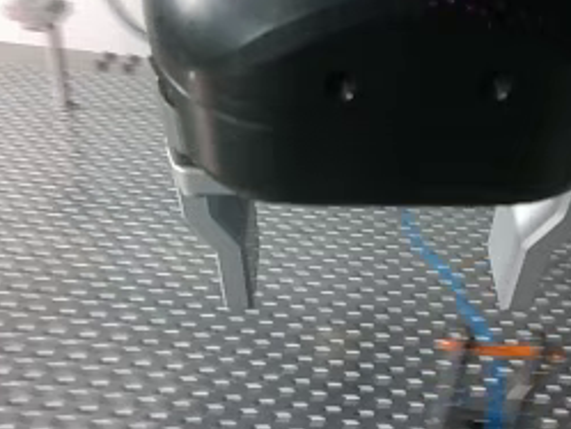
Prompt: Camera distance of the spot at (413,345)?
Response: ~46.0 centimetres

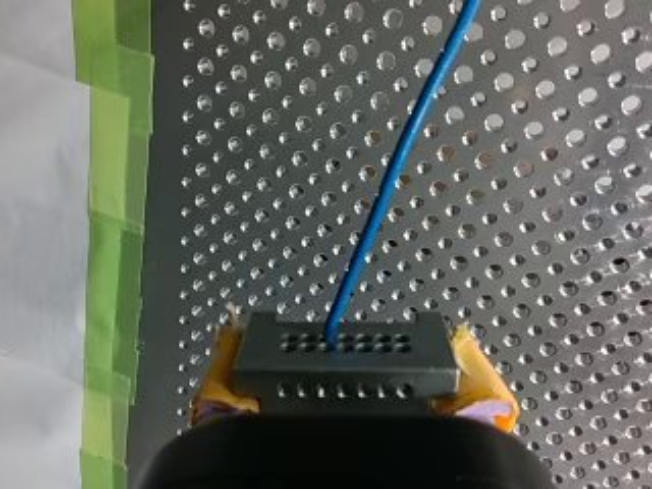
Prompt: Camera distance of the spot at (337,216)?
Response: ~35.8 centimetres

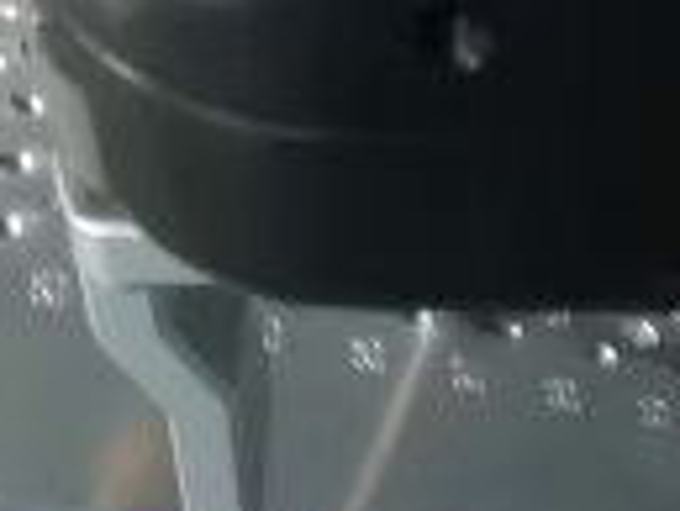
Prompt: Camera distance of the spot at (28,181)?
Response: ~31.3 centimetres

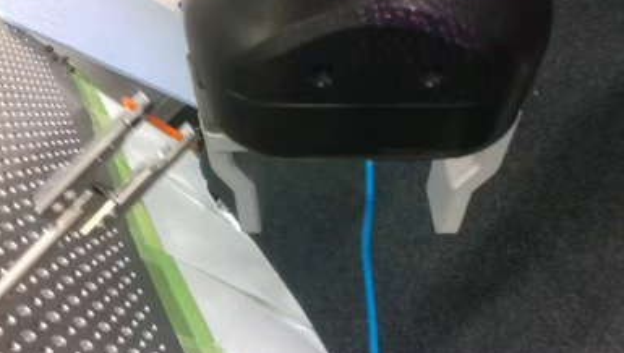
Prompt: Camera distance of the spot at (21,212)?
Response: ~37.4 centimetres

